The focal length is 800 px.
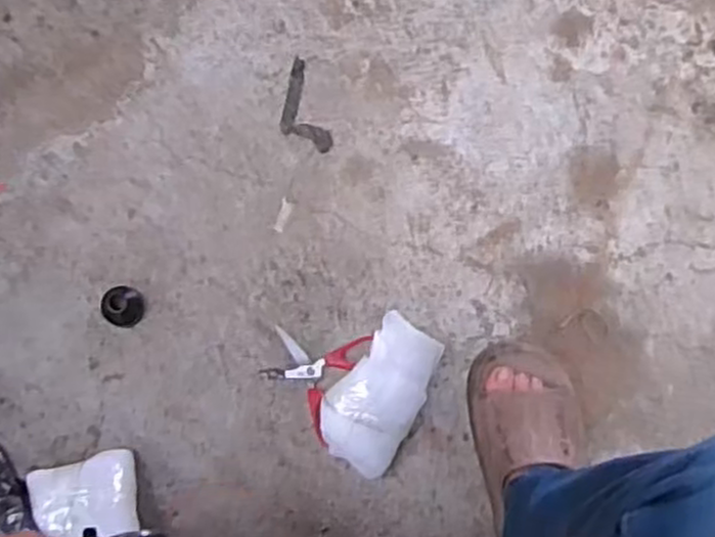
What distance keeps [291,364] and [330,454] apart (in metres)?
0.108

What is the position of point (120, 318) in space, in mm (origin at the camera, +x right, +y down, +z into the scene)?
(-259, 55, 855)

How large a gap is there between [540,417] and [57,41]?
2.242 ft

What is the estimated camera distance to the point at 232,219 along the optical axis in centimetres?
89.6

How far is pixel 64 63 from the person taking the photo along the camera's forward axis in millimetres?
930

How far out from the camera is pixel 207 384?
849 mm

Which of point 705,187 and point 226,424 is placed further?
point 705,187

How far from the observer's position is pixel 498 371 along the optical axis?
0.849m

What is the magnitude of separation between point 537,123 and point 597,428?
349 mm

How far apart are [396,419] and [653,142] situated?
43.8cm

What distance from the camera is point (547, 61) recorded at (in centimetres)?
95.9

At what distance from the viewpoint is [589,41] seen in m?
0.967

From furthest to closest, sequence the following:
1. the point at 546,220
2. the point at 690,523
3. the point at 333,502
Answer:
1. the point at 546,220
2. the point at 333,502
3. the point at 690,523

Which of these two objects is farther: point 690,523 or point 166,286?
point 166,286

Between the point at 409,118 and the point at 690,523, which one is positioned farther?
the point at 409,118

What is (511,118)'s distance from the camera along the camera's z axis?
37.01 inches

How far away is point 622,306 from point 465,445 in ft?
0.764

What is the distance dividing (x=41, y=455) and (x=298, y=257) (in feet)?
1.135

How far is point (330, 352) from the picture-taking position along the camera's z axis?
2.840 ft

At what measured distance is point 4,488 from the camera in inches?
30.38

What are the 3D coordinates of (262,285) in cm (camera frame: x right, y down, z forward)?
(-10.6, 2.0, 87.7)

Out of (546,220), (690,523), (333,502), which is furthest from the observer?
(546,220)

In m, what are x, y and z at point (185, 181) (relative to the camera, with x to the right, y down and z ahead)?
(-0.194, -0.096, 0.903)
